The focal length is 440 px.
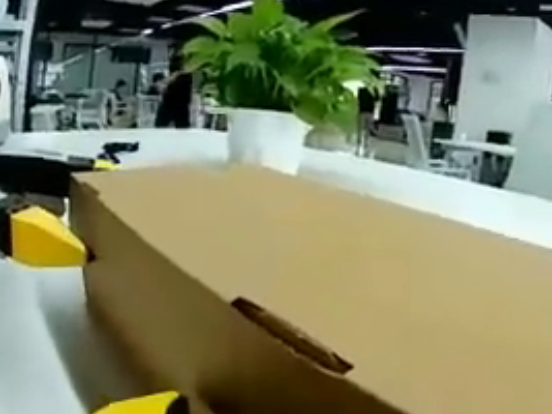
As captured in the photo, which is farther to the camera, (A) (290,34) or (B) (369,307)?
(A) (290,34)

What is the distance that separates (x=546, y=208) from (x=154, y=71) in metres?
5.585

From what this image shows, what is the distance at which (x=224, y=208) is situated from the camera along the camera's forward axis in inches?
7.73

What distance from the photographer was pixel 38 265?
8.37 inches

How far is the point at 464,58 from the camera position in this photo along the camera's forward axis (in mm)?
4895

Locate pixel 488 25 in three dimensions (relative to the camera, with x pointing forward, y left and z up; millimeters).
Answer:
(4656, -2567, 2318)

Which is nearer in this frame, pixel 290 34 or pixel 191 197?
pixel 191 197

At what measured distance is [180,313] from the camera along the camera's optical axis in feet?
0.450

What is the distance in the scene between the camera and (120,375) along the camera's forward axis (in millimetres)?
216

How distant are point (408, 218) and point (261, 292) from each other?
0.329 ft

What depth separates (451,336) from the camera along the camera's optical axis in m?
0.094

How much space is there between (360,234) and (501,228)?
506 mm

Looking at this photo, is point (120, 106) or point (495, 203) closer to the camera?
point (495, 203)

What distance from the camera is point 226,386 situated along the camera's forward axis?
0.119 metres

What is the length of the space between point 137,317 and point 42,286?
0.180 metres

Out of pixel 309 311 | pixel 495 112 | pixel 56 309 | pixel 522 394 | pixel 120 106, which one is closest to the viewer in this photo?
pixel 522 394

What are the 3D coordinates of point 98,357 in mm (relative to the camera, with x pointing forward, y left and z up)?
(229, 107, -84)

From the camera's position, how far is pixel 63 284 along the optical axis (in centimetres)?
31.5

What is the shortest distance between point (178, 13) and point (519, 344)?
5.868m

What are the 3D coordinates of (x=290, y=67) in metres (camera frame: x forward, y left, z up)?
(0.708, -0.018, 0.233)

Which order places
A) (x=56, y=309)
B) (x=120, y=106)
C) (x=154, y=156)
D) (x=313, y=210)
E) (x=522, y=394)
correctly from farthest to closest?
(x=120, y=106)
(x=154, y=156)
(x=56, y=309)
(x=313, y=210)
(x=522, y=394)

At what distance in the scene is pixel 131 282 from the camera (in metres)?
0.179

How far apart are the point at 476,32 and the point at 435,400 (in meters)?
5.753
